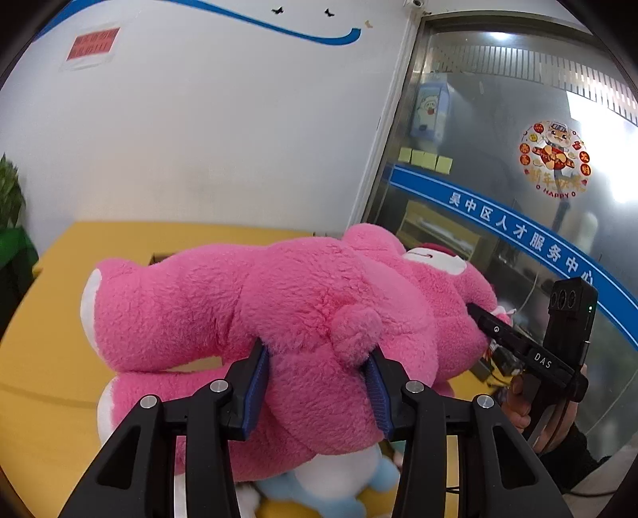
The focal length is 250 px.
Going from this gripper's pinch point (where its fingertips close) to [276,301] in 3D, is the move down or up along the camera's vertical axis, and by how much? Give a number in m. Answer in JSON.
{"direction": "up", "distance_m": 0.023}

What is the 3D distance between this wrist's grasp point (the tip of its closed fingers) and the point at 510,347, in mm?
172

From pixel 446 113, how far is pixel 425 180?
1.211 feet

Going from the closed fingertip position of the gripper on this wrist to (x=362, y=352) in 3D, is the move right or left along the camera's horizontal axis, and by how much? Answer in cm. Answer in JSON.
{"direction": "right", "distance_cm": 2.0}

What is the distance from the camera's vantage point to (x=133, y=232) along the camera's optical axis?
0.676 meters

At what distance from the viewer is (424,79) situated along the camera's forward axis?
34.69 inches

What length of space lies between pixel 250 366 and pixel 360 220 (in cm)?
126.6

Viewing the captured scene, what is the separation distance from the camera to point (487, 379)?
1.655ft

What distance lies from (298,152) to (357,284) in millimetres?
987

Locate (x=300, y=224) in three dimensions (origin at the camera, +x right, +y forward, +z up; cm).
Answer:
(-7.2, 114.1, 23.9)

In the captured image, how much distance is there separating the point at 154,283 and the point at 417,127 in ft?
4.287

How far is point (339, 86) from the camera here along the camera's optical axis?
84.3cm

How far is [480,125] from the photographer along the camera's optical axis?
715mm

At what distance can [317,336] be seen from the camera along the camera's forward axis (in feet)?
0.343

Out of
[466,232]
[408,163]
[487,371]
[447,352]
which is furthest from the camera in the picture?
[408,163]

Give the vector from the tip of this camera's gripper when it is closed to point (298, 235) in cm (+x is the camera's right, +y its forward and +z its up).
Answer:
(-7.5, 96.4, 21.2)

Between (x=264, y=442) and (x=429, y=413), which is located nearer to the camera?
(x=429, y=413)

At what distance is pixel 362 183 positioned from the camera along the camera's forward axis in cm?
117.6

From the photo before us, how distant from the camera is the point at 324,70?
0.773m

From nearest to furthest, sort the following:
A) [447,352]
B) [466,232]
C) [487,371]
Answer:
[447,352] < [487,371] < [466,232]

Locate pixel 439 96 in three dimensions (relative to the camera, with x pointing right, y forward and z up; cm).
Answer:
(60.4, 84.7, 86.9)

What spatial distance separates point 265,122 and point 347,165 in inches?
17.67

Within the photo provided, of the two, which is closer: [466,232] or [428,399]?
[428,399]

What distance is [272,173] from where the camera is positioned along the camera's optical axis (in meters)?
0.947

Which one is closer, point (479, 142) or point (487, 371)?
point (487, 371)

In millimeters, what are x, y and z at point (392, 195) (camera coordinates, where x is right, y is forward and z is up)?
(398, 1178, 409)

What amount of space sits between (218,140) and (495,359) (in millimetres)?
1223
